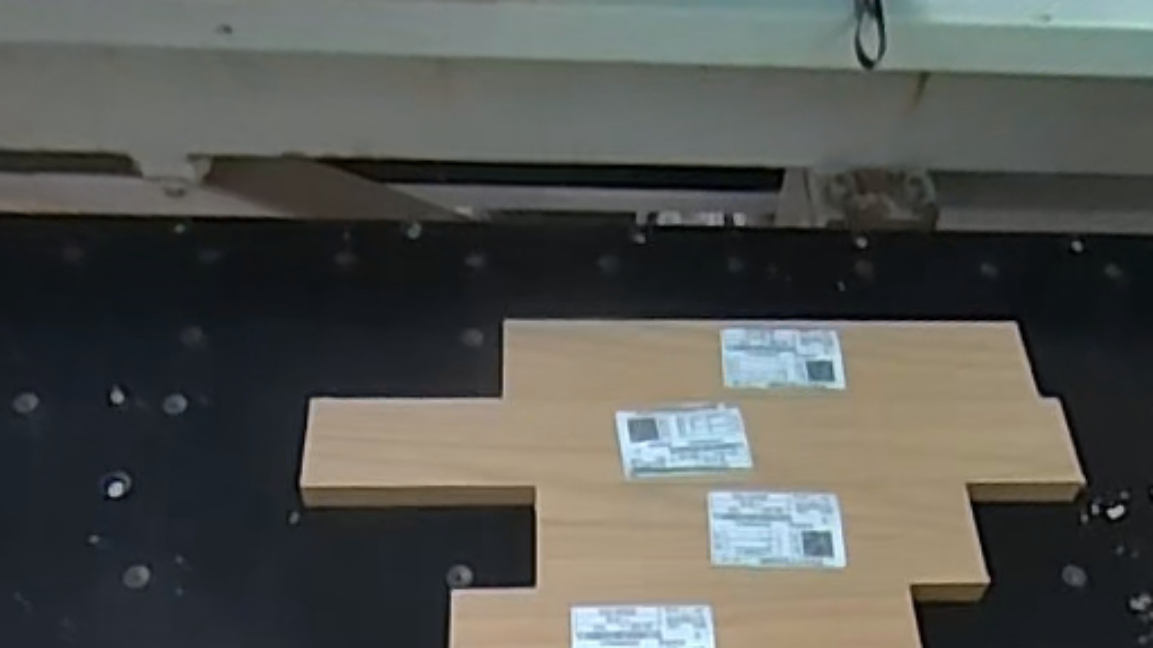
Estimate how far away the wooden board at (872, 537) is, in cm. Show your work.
Edge pixels: (536, 528), (978, 543)
True size ≈ 19.9 cm
Size in pixels = sqrt((978 - 536)^2 + (543 - 528)^2) = 442 px
Focal length ≈ 1270 px
Distance from the camera = focal length * true size / size in pixels = 1270 * 19.9 / 442 = 57.2 cm
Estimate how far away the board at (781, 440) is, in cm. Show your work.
Edge pixels: (303, 449), (1075, 444)
True size ≈ 36.5 cm
Size in pixels = sqrt((1075 - 303)^2 + (449 - 444)^2) = 772 px
Distance from the camera = focal length * true size / size in pixels = 1270 * 36.5 / 772 = 60.0 cm
